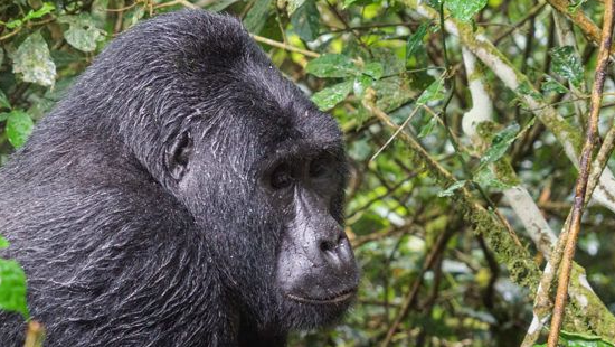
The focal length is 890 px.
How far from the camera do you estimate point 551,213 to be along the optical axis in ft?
20.1

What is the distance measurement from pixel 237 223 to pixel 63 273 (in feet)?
2.32

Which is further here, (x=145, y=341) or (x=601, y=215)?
(x=601, y=215)

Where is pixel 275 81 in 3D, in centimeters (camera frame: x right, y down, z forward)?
(-13, -37, 356)

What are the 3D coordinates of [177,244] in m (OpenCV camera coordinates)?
(-0.45, 0.25, 3.10)

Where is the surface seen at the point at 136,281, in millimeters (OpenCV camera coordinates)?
(-570, 361, 2980)

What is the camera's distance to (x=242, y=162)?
10.8ft

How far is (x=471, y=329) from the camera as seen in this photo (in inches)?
242

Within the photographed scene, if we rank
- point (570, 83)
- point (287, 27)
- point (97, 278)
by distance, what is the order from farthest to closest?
point (287, 27) → point (570, 83) → point (97, 278)

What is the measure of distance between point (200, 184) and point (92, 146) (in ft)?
1.44

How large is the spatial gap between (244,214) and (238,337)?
64 cm

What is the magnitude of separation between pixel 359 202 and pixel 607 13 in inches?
174

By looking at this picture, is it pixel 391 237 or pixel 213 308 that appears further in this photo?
pixel 391 237

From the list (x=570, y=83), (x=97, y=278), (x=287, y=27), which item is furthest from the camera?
(x=287, y=27)

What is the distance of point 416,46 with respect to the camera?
3.81 metres

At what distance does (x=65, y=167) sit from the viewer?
3.29 m

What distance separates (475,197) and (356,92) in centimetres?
89

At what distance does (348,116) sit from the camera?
245 inches

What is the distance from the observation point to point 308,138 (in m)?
3.42

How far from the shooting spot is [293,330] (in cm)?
352

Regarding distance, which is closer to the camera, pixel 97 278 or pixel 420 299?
pixel 97 278

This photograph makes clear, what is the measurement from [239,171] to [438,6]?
1.03 meters

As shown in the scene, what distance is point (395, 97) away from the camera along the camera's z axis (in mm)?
4481
